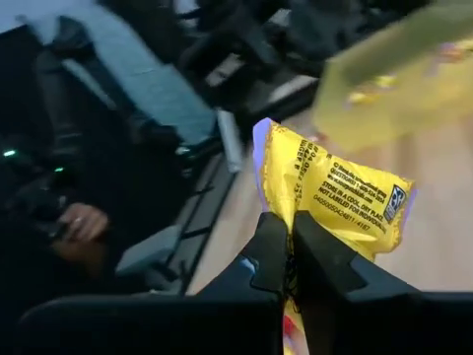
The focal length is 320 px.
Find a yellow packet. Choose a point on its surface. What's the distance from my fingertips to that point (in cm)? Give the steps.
Where the fingertips would meet: at (294, 230), depth ≈ 10.9 cm
Yellow packet: at (356, 197), depth ≈ 11.3 cm
Forward = object depth - fingertip depth = 11.3 - 10.9 = 0.4 cm
Right of the fingertips ≈ 2.2 cm
Down from the fingertips ≈ -1.1 cm
Distance = sqrt(forward^2 + right^2 + down^2) = sqrt(0.4^2 + 2.2^2 + (-1.1)^2) = 2.5 cm
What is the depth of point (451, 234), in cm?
26.7
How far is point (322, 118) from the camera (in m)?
0.433
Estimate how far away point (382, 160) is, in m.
0.387
